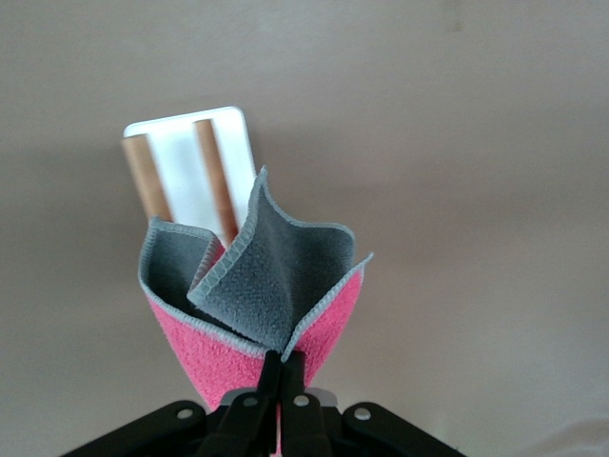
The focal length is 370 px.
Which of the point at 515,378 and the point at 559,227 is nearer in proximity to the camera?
the point at 559,227

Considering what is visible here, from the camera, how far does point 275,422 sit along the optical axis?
5.02 inches

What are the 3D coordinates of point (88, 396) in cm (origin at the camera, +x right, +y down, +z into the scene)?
(-25.2, 18.9, 42.1)

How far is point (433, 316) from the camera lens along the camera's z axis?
0.49 metres

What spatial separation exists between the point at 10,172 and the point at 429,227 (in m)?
0.42

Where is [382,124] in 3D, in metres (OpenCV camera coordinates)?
(0.077, -0.112, 0.379)

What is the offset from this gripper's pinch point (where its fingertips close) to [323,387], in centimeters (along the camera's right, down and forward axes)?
(3.1, 14.7, 33.3)

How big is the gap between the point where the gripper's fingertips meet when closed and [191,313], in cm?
5.5

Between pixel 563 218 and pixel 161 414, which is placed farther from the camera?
pixel 563 218

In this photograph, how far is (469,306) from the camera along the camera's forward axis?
1.650ft

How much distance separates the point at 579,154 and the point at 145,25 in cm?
49.8

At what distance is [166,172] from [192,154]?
0.099ft

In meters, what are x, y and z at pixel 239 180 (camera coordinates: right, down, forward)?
(-0.067, -0.051, 0.364)

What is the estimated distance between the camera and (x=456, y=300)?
0.49 m

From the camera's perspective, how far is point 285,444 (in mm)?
90

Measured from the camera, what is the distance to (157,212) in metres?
0.24

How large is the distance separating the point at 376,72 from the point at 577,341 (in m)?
0.54

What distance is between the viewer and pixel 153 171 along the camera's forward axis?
0.24 metres

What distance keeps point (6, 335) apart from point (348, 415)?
41.7 cm

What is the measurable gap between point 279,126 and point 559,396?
659 millimetres

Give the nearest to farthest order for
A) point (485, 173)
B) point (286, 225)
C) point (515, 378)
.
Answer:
1. point (286, 225)
2. point (485, 173)
3. point (515, 378)

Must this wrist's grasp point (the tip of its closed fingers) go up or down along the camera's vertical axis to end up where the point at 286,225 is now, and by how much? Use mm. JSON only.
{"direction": "up", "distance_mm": 67}

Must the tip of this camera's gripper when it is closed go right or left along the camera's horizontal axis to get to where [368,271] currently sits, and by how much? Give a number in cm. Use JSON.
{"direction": "right", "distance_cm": 8.4}

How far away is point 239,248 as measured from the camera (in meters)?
0.17

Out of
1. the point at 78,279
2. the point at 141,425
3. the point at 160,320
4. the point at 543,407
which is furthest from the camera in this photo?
the point at 543,407

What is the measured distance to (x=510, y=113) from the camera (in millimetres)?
408
